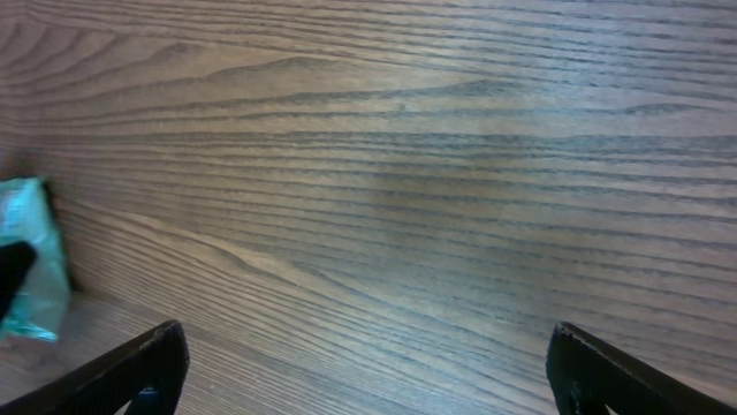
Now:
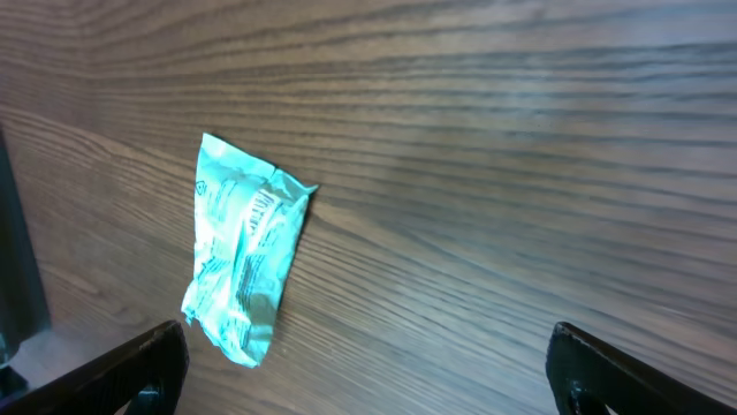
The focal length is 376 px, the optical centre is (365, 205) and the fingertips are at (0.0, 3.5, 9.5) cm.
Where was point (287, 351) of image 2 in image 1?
[215, 386]
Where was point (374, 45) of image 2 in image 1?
[285, 121]
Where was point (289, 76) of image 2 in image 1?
[215, 142]
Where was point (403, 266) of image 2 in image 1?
[316, 301]
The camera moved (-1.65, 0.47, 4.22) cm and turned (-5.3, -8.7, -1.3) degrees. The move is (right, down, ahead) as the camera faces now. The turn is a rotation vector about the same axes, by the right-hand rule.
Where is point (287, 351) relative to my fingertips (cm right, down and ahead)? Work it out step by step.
Match in image 1: (215, 386)
Lens distortion: small, but the parallax is too slight for a reliable depth
Estimated depth ≈ 25.8 cm
Right of the camera = (x − centre x) × depth ÷ focal length = (287 − 365) × 25.8 ÷ 376 = -5.4 cm
Down from the camera = (y − centre y) × depth ÷ focal length = (351 − 205) × 25.8 ÷ 376 = 10.0 cm
Offset = (right, down, depth) − fingertips = (-5.4, 10.0, 25.8) − (0.0, 3.5, 9.5) = (-5.4, 6.5, 16.3) cm
Between the fingers? no
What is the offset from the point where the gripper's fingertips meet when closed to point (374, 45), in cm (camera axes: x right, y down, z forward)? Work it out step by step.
Match in image 1: (285, 121)
Lens distortion: small
Without the rotation = (285, 121) rotated by (5.3, 8.7, 1.3) degrees = (344, 84)
Shift in y = 84 − 45 = 39 px
Pixels from centre = 84 − 205 = -121 px
Depth = (focal length × move down − pixels from centre × move ahead) ÷ shift = (376 × 0.47 − (-121) × 4.22) ÷ 39 = (176.72 − (-510.62)) ÷ 39 = 687.34 ÷ 39 = 17.6 cm
Right of the camera = (x − centre x) × depth ÷ focal length = (374 − 365) × 17.6 ÷ 376 = 0.4 cm
Down from the camera = (y − centre y) × depth ÷ focal length = (45 − 205) × 17.6 ÷ 376 = -7.5 cm
Offset = (right, down, depth) − fingertips = (0.4, -7.5, 17.6) − (0.0, 3.5, 9.5) = (0.4, -11.0, 8.1) cm
Between the fingers? no
